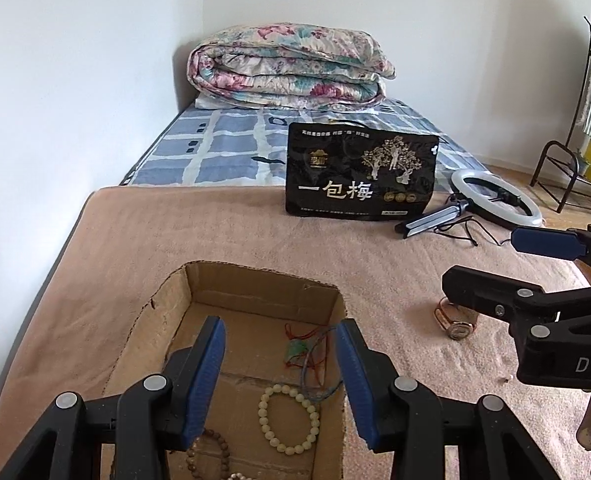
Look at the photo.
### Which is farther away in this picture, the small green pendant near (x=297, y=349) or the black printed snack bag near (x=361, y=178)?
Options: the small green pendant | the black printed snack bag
the black printed snack bag

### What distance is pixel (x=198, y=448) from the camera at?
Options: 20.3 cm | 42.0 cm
20.3 cm

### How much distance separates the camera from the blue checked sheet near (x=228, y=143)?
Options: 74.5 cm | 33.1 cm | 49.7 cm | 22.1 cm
74.5 cm

